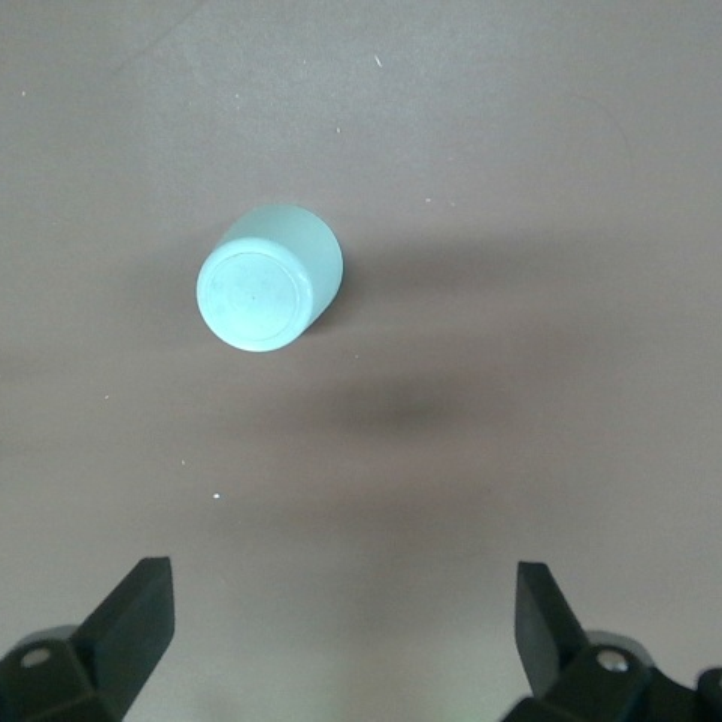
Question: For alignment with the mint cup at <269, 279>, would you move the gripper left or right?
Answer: left

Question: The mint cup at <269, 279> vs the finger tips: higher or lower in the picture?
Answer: higher

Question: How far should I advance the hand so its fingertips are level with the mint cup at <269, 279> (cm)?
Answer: 12.4 cm

